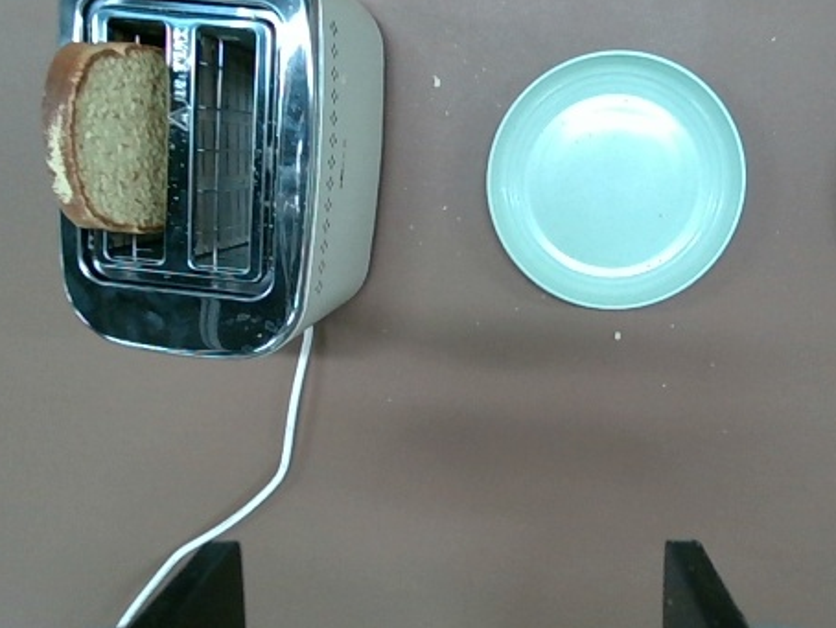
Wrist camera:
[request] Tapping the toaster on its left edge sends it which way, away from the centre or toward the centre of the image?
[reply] toward the centre
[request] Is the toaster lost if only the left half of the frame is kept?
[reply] no
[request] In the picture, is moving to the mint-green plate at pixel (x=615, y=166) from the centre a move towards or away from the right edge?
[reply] towards
